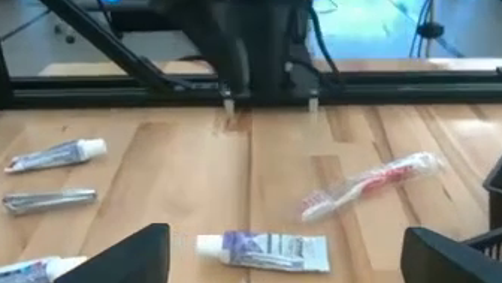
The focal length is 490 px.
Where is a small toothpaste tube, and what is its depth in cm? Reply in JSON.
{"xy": [72, 151], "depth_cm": 51.0}
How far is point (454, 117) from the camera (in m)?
0.59
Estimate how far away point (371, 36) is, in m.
3.21
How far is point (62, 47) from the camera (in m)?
3.19
